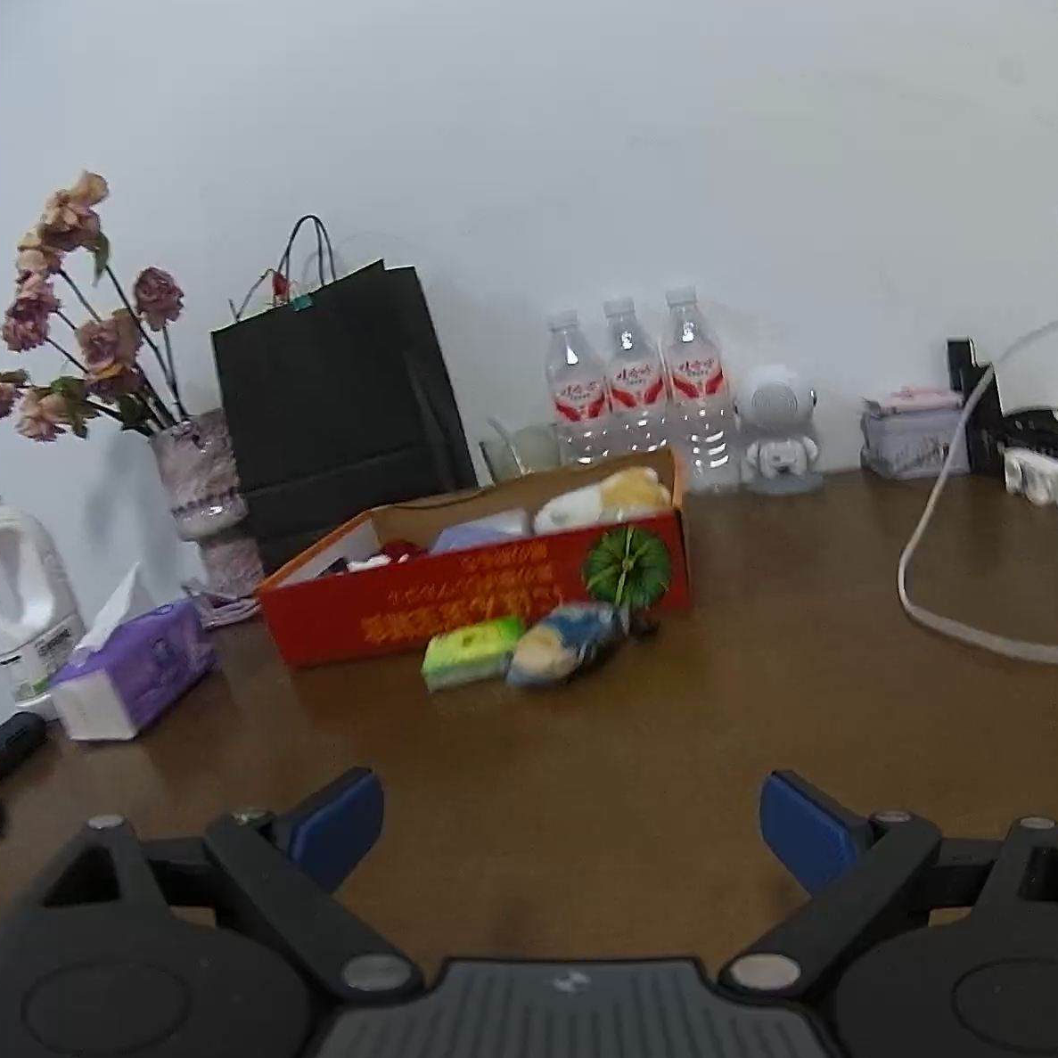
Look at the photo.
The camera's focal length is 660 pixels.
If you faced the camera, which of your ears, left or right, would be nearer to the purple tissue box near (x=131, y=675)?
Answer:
right
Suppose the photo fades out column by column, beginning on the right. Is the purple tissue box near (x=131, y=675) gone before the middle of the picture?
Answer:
no
